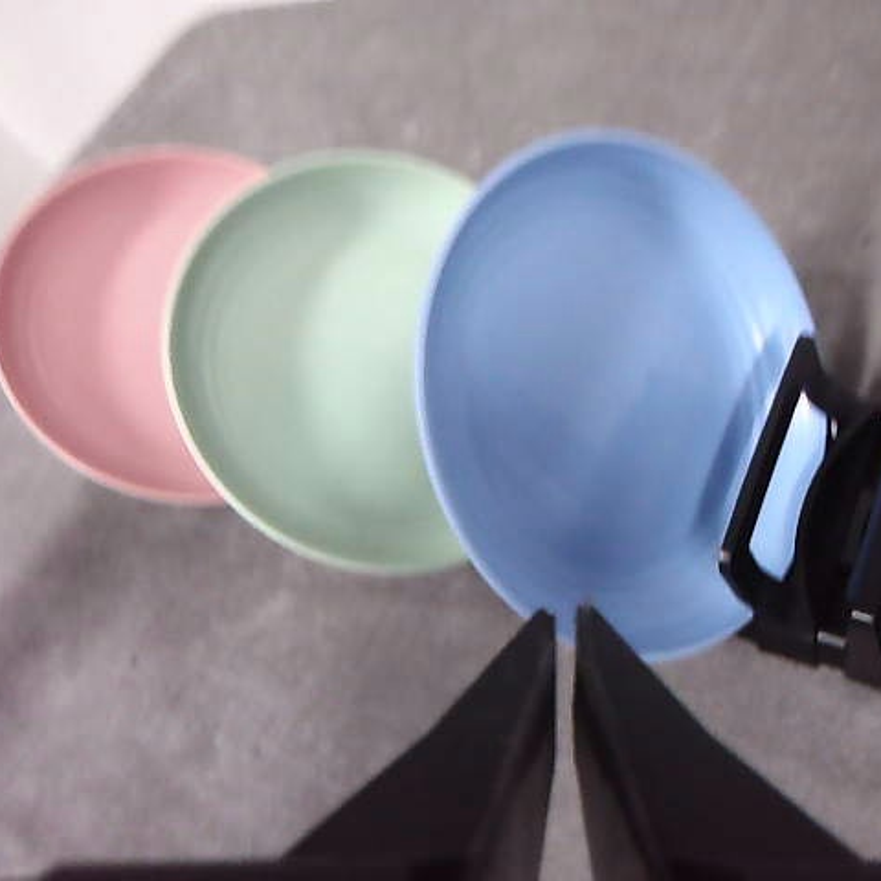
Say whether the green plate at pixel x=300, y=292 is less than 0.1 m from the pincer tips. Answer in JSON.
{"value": false}
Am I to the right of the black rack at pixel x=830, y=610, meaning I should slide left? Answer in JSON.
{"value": false}
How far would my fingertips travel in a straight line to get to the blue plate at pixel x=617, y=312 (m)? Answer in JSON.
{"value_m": 0.231}
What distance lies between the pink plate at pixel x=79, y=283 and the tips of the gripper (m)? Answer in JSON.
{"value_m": 0.426}
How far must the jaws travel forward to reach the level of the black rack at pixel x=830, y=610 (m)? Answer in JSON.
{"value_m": 0.177}
